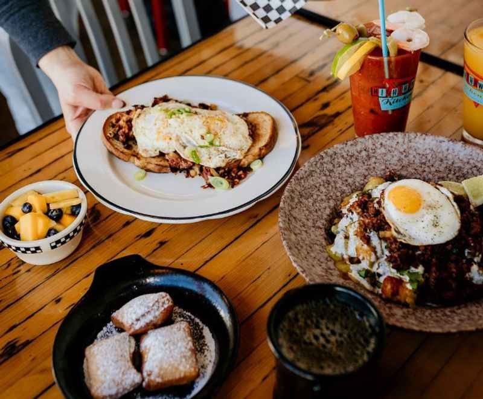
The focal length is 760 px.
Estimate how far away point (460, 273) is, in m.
0.73
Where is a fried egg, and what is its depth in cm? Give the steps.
Location: (192, 134)
Edge pixels: (133, 125), (251, 142)
Apparent size = sqrt((251 - 133)^2 + (142 - 125)^2) = 119 px
True size: about 14.2 cm
Distance from the camera = focal length * true size / apparent size = 760 * 14.2 / 119 = 90.7 cm
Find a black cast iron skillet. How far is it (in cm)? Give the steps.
Location: (123, 291)
Edge pixels: (58, 331), (232, 305)
Apparent size = sqrt((232 - 58)^2 + (331 - 305)^2) = 176 px
True size: about 17.1 cm
Distance from the camera = focal length * true size / apparent size = 760 * 17.1 / 176 = 73.8 cm
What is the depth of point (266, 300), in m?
0.78
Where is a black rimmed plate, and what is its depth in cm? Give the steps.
Location: (177, 186)
Edge pixels: (79, 177), (298, 135)
Apparent size = sqrt((298 - 79)^2 + (177 - 135)^2) = 223 px
True size: about 26.1 cm
Distance from the camera = focal length * true size / apparent size = 760 * 26.1 / 223 = 89.0 cm
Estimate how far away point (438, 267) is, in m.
0.73
